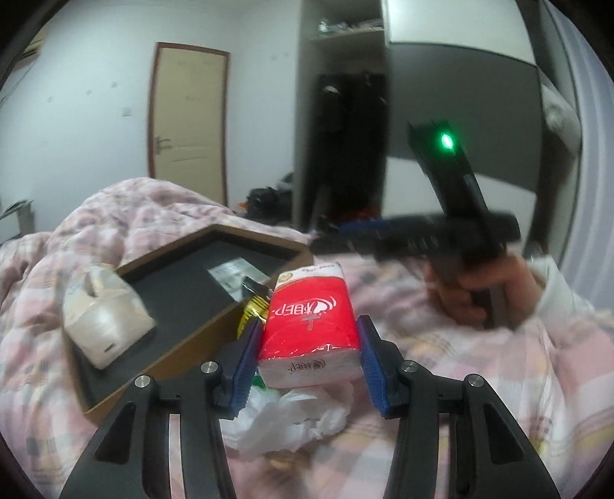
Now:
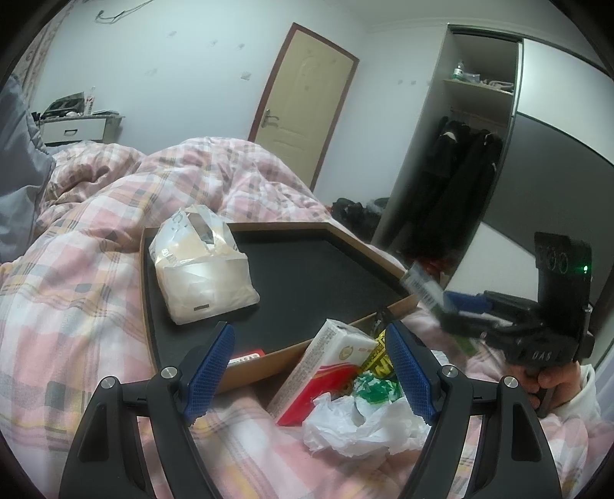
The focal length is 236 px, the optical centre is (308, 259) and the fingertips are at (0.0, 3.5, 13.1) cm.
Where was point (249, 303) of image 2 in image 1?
[147, 329]
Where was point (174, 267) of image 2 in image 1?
[73, 324]
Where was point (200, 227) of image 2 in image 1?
[85, 284]
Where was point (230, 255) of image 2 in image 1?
[111, 295]
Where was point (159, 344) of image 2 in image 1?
[93, 390]
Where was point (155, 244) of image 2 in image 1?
[63, 312]
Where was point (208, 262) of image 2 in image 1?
[97, 308]
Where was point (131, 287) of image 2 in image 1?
[62, 354]
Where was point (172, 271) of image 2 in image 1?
[74, 327]
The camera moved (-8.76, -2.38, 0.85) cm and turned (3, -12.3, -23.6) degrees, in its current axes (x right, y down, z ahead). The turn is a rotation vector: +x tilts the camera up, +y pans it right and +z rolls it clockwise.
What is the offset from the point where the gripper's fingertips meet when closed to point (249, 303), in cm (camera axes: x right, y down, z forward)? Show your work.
In image 1: (147, 329)
Lens distortion: too large to triangulate
Depth by eye ≈ 22.9 cm
Right of the camera ≈ -5.9 cm
Down from the camera ≈ 4.4 cm
Offset = (right, down, depth) − fingertips = (-5.9, 4.4, 22.9) − (0.0, 3.5, 13.1) = (-5.9, 0.9, 9.8) cm
Between the fingers? no
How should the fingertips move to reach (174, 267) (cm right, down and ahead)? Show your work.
In image 1: (73, 324)
Lens distortion: too large to triangulate
Depth by eye ≈ 16.7 cm
Right of the camera ≈ -10.7 cm
Down from the camera ≈ 0.7 cm
Offset = (right, down, depth) − fingertips = (-10.7, 0.7, 16.7) − (0.0, 3.5, 13.1) = (-10.7, -2.8, 3.6) cm
Between the fingers? no
